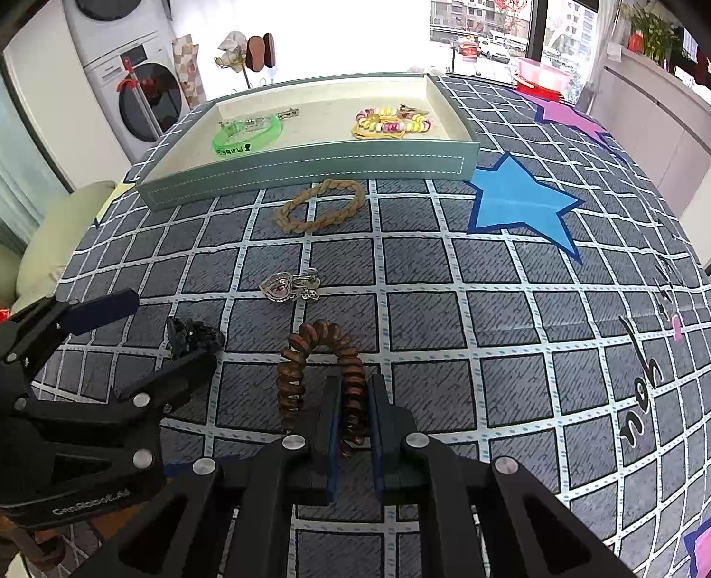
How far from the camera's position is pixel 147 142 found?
1079 mm

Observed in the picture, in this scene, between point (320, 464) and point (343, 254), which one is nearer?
point (320, 464)

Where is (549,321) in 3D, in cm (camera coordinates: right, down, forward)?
(10.9, 1.6, 13.6)

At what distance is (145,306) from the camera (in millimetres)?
163

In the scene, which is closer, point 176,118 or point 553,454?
point 553,454

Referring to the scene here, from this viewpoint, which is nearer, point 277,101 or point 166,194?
point 166,194

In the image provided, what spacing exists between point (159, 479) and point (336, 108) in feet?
1.186

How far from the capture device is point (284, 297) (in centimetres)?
15.3

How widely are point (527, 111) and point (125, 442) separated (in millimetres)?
508

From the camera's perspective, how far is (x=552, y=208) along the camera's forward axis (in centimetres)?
18.7

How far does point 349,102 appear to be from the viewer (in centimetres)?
30.6

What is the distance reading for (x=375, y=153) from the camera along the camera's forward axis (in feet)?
0.623

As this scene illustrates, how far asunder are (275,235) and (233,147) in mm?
134

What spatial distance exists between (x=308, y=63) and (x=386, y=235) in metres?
1.860

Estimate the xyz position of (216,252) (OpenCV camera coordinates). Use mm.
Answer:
(-94, -26, 182)

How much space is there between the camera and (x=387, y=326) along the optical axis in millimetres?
142

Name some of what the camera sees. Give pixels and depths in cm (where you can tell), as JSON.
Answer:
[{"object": "brown spiral hair tie", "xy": [319, 364]}, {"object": "blue star", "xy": [520, 202], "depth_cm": 19.1}, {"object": "washing machine", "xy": [167, 92], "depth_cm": 113.9}]

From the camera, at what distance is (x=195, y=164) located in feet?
0.845
